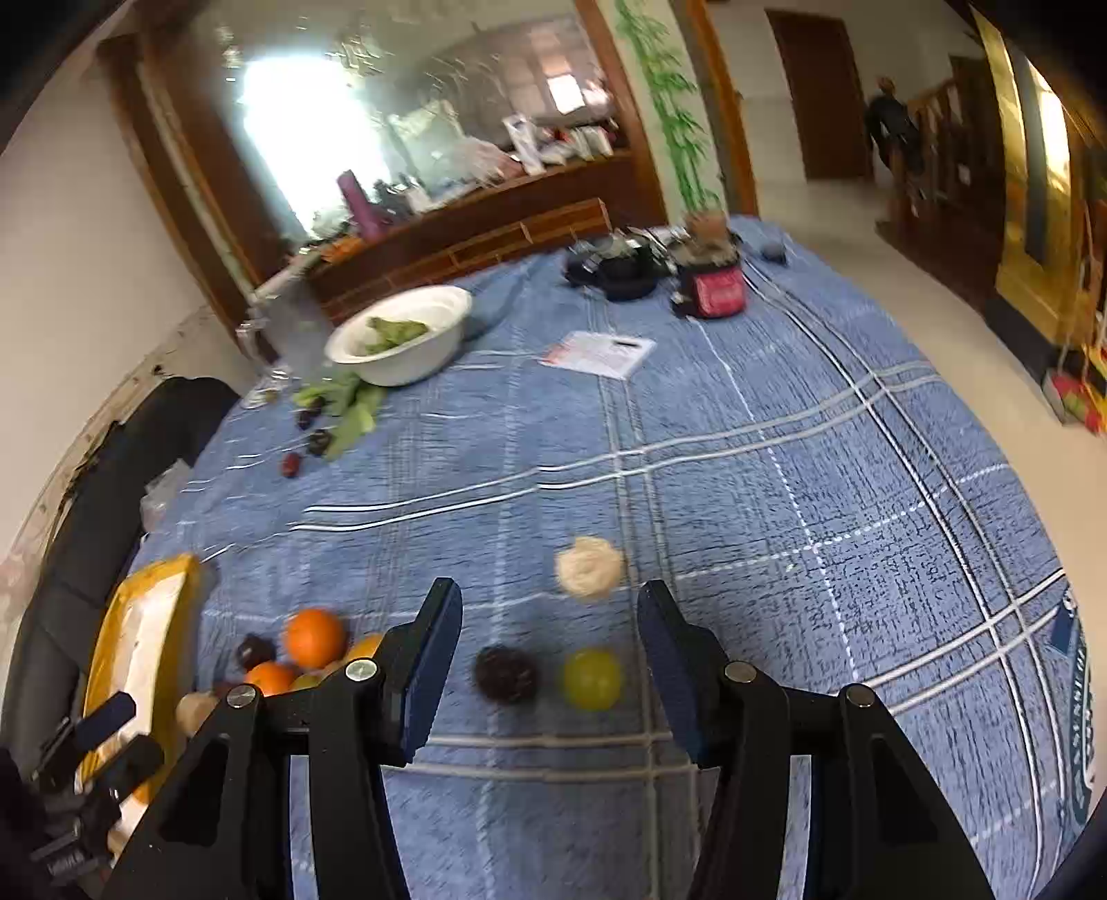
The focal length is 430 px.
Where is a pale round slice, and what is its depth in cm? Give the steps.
Pixel: (590, 568)
Edge pixels: (564, 591), (614, 546)
Apparent span = √((614 - 564)² + (591 - 546)²) = 67 px
Real span ≈ 3.1 cm
Distance from the camera = focal length × real span / apparent span = 430 × 3.1 / 67 = 19.9 cm
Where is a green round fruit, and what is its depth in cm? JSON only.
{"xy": [590, 677], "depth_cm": 14.8}
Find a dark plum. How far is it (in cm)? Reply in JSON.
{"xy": [506, 673], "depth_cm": 16.0}
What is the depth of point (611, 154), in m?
0.770
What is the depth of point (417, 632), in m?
0.090
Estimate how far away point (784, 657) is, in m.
0.141
